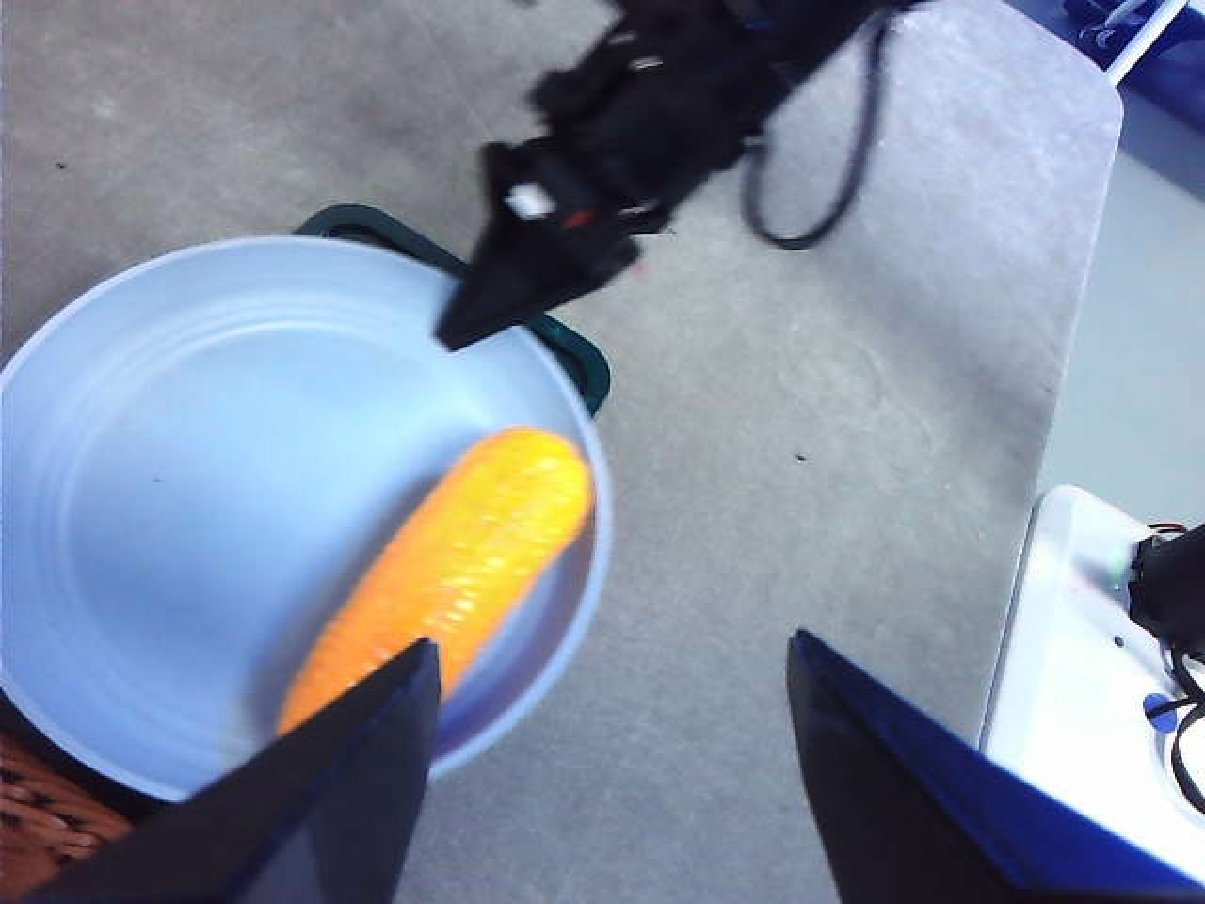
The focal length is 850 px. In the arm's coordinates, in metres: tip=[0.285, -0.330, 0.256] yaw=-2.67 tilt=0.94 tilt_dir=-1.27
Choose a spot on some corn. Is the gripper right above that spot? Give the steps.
Corn: at (443, 567)
Going straight down, the gripper lands at: (478, 867)
Gap right in the image ≈ -0.025 m
Gap up in the image ≈ 0.081 m
Image right, in the arm's axes = (cos(yaw), sin(yaw)) = (cos(-2.67), sin(-2.67)) = (-0.891, -0.454)
Image up, in the arm's axes = (-sin(yaw), cos(yaw)) = (0.454, -0.891)
Move = gap right × image right + gap up × image up = -0.025 × (-0.891, -0.454) + 0.081 × (0.454, -0.891) = (0.059, -0.061) m
Target = tip + move = (0.285, -0.330) + (0.059, -0.061) = (0.344, -0.391) m
Length of the move = √(0.059² + (-0.061)²) = 0.085 m
Lined up (within 0.02 m)? 0.085 ≥ 0.02, so no
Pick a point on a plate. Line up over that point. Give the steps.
Plate: at (172, 473)
Going straight down, the gripper lands at: (478, 867)
Gap right in the image ≈ -0.126 m
Gap up in the image ≈ 0.124 m
Image right, in the arm's axes = (cos(yaw), sin(yaw)) = (cos(-2.67), sin(-2.67)) = (-0.891, -0.454)
Image up, in the arm's axes = (-sin(yaw), cos(yaw)) = (0.454, -0.891)
Move = gap right × image right + gap up × image up = -0.126 × (-0.891, -0.454) + 0.124 × (0.454, -0.891) = (0.169, -0.053) m
Target = tip + move = (0.285, -0.330) + (0.169, -0.053) = (0.454, -0.383) m
Length of the move = √(0.169² + (-0.053)²) = 0.177 m
Lined up to begin with (within 0.02 m)? 0.177 ≥ 0.02, so no
